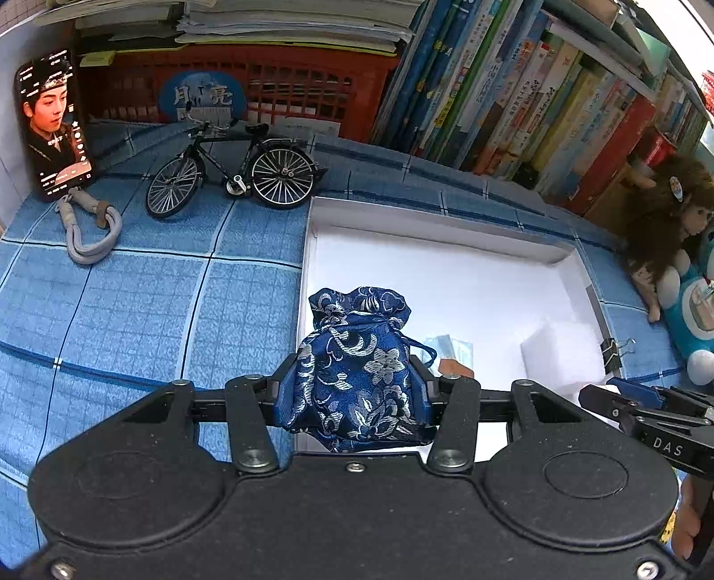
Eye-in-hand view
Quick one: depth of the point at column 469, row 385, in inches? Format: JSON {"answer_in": 3.8}
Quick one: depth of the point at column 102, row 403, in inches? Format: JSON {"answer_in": 6.8}
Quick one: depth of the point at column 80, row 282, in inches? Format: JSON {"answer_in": 8.3}
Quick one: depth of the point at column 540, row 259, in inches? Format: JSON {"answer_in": 13.4}
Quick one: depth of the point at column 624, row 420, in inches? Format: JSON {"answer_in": 5.8}
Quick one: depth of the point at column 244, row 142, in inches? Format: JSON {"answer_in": 12.1}
